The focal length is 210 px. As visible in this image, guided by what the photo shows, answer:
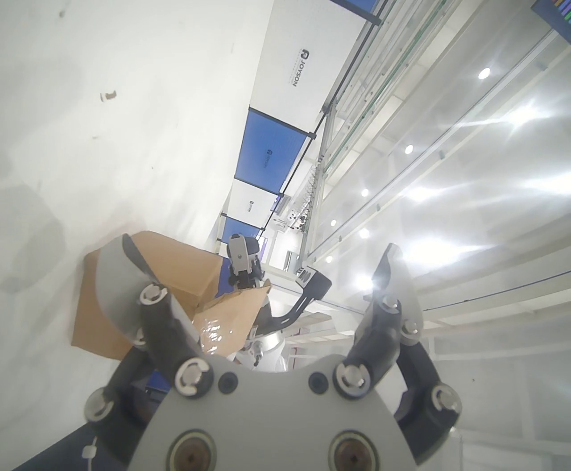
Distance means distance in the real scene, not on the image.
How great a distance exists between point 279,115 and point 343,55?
1.080 meters

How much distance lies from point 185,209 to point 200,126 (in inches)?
4.95

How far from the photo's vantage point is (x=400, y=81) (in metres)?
4.328

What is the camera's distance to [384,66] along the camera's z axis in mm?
4432

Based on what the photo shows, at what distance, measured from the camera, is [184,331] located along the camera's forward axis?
77 mm

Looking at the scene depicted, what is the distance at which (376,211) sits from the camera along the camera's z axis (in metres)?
5.517

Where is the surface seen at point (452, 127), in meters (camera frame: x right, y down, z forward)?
(3.319, -2.055, 3.855)

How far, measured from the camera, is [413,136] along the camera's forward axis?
15.284 feet

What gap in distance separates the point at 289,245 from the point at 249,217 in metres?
2.799

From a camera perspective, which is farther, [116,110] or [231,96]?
[231,96]

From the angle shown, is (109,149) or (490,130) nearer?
(109,149)

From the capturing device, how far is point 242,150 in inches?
145.35

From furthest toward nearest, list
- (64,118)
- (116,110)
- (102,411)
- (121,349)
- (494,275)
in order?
(494,275)
(121,349)
(116,110)
(64,118)
(102,411)

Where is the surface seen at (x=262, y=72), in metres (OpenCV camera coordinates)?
(-0.199, -2.099, 2.687)

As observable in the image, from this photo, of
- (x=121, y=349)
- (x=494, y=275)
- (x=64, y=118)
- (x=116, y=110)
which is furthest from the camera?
(x=494, y=275)

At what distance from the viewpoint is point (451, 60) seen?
3.818 metres

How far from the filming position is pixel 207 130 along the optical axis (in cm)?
28.0

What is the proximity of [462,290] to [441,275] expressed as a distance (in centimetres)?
53.7

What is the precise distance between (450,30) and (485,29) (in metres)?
0.678

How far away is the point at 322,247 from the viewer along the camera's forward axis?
7198 millimetres

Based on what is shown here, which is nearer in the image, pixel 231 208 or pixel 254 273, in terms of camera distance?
pixel 254 273

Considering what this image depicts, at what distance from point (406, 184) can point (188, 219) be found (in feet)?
18.279

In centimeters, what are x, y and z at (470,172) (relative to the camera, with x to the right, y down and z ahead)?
(374.1, -122.3, 394.0)
